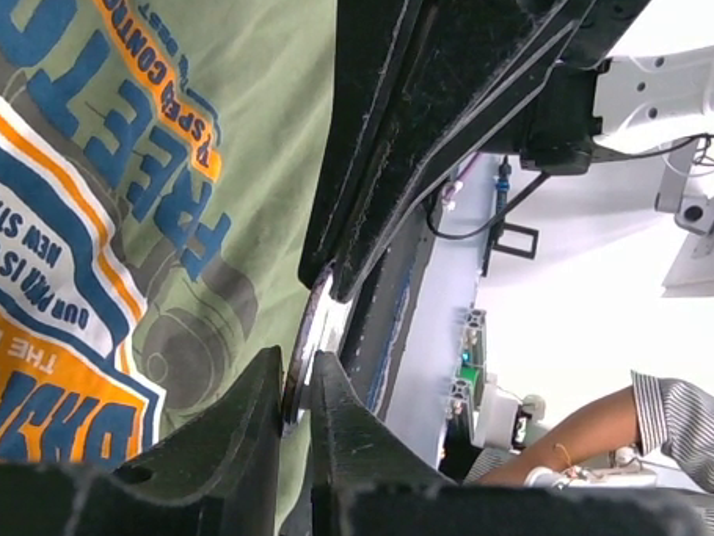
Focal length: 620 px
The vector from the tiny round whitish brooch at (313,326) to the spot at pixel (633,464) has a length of 976 millimeters.
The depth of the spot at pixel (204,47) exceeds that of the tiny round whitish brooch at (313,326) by 61 millimeters.
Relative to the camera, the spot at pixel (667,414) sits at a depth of 979 millimeters.
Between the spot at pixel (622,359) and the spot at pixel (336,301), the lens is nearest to the spot at pixel (336,301).
